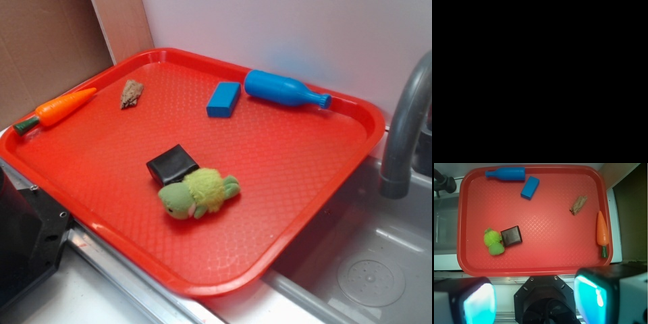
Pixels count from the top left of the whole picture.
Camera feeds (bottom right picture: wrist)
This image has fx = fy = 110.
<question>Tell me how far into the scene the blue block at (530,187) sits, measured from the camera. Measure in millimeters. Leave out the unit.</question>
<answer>313</answer>
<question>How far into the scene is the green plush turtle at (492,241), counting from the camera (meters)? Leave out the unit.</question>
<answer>0.285</answer>
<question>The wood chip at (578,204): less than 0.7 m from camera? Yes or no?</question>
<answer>yes</answer>
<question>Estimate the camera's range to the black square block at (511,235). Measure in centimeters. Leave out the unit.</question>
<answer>29.4</answer>
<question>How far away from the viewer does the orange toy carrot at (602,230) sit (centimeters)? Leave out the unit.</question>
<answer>29.4</answer>
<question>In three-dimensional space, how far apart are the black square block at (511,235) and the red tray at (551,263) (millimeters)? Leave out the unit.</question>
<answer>131</answer>
